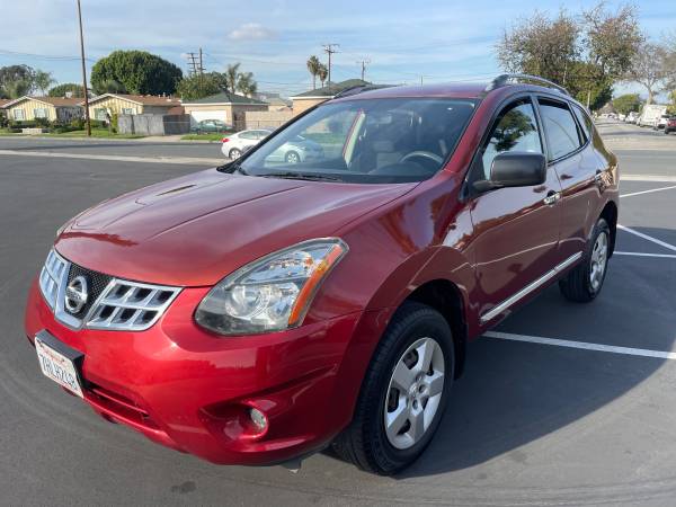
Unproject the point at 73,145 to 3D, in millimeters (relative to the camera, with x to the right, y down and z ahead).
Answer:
(-15242, -6207, 32469)

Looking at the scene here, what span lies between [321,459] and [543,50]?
112 feet

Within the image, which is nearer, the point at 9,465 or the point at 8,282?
the point at 9,465

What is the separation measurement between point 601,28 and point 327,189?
117ft

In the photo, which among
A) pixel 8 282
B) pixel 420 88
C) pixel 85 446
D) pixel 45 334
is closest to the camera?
pixel 45 334

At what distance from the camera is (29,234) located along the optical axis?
292 inches

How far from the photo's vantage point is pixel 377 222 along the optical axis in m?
2.32

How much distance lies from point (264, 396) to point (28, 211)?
346 inches

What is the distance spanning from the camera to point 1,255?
638 centimetres

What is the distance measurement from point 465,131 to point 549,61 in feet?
110

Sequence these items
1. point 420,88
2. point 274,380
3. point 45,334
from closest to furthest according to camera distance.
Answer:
point 274,380 → point 45,334 → point 420,88

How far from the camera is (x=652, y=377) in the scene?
3.56 meters

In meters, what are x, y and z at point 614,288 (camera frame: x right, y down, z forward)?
(2.61, 0.33, 5.30)

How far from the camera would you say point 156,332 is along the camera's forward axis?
6.46 feet

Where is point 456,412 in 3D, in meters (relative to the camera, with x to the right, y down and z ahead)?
(0.66, 0.89, 3.12)

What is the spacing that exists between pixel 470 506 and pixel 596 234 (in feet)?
9.96

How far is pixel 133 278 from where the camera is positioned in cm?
208

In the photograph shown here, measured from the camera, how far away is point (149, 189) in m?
3.24

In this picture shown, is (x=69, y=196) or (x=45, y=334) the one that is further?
(x=69, y=196)

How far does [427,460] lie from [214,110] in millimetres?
59446

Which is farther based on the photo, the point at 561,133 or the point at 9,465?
the point at 561,133

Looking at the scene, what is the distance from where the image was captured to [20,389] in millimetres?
3373

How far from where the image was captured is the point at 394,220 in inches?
94.4
